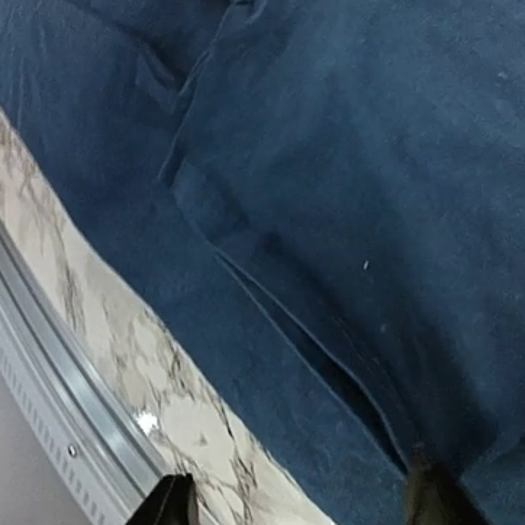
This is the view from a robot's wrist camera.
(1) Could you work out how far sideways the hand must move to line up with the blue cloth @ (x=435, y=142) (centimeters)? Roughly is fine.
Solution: Roughly 5 centimeters right for the blue cloth @ (x=435, y=142).
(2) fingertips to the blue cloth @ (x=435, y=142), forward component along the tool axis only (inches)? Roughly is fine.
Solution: 4 inches or so.
